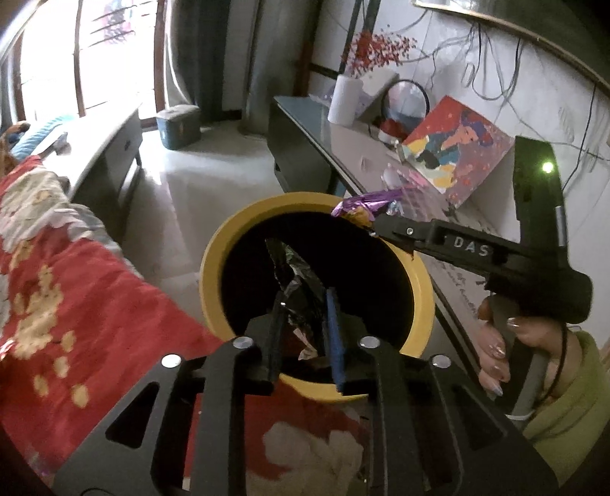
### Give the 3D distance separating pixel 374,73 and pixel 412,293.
~97.3cm

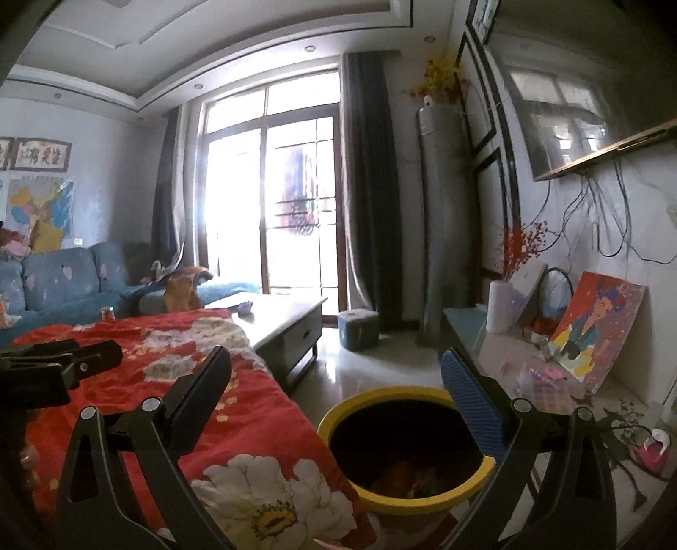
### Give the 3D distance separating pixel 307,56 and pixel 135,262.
~293.9cm

